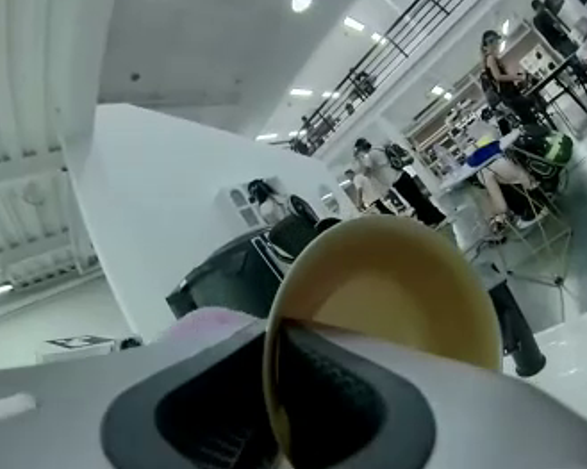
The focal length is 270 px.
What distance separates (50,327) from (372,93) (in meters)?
8.027

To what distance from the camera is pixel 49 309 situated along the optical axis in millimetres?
3700

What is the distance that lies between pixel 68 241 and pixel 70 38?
3009 millimetres

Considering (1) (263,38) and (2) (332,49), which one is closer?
(1) (263,38)

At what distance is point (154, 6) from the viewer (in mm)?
3458

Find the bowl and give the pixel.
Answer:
(393, 287)

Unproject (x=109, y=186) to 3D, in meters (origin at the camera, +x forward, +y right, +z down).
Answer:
(1.675, -1.313, -0.311)

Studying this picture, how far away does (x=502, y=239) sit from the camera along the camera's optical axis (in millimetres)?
1814

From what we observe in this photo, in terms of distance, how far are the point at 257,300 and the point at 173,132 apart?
290.5cm

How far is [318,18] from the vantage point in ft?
18.703

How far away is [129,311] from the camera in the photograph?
148.1cm

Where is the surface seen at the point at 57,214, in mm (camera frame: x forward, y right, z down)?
(2630, -2845, -141)

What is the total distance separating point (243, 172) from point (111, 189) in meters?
2.308

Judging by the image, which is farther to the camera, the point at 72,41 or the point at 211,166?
the point at 211,166

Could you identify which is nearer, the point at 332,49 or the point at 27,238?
the point at 27,238

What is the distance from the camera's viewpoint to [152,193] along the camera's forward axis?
273.7cm

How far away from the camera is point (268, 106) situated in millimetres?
8181

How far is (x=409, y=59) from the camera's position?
15.047ft
